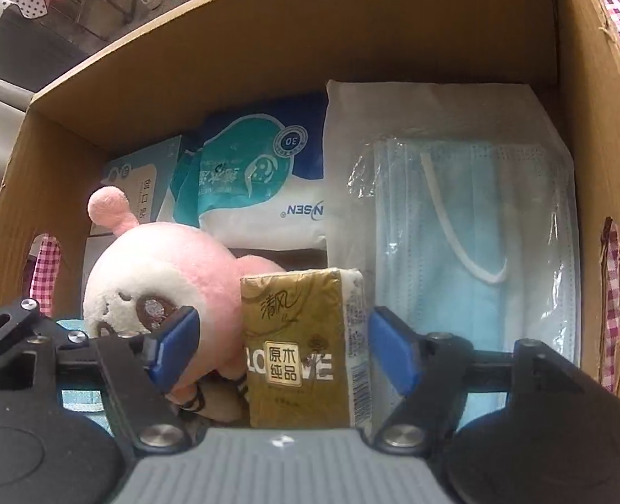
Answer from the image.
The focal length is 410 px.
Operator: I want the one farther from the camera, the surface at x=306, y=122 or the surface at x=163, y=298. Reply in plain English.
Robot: It's the surface at x=306, y=122.
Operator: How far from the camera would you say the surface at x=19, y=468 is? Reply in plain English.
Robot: Estimated at 4.4 centimetres.
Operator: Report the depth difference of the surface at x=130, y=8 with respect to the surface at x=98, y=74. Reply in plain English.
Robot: It's 138.1 centimetres farther away.
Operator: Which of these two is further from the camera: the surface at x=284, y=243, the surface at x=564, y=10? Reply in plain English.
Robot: That's the surface at x=284, y=243.
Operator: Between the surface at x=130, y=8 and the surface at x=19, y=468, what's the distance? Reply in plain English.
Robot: Close to 214.7 centimetres.
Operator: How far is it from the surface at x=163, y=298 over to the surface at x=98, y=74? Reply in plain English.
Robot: ~17.0 centimetres
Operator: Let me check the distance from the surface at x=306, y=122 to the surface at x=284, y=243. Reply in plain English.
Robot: Approximately 7.0 centimetres.
